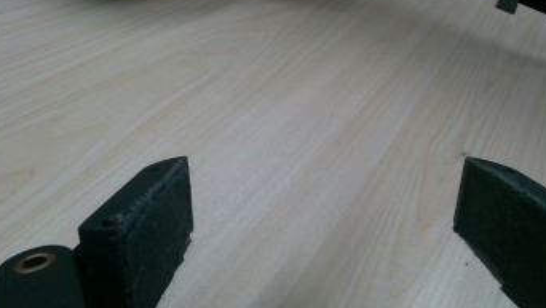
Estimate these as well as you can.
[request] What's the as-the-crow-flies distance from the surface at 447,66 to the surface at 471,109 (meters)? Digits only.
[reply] 0.051
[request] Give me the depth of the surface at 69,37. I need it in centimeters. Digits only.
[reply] 23.8
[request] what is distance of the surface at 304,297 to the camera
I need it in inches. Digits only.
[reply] 5.8
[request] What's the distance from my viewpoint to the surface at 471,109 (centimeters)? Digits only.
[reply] 24.1
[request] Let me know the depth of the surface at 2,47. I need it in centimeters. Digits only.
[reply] 22.4
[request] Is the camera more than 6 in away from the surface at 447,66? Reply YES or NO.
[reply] YES
